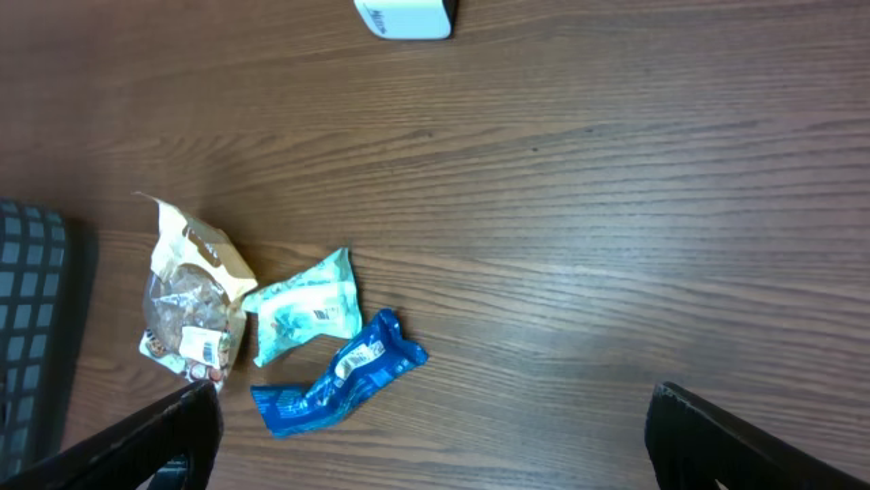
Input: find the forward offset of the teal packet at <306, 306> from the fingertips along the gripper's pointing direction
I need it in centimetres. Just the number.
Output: 27.3
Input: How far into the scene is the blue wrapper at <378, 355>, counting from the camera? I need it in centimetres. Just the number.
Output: 38.0
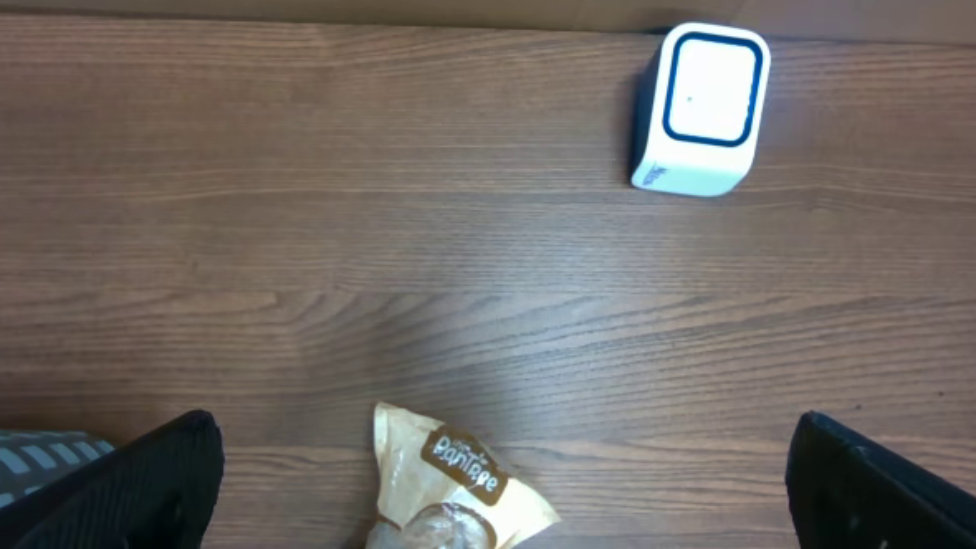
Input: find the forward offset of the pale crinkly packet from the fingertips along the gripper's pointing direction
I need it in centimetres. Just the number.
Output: 19.3
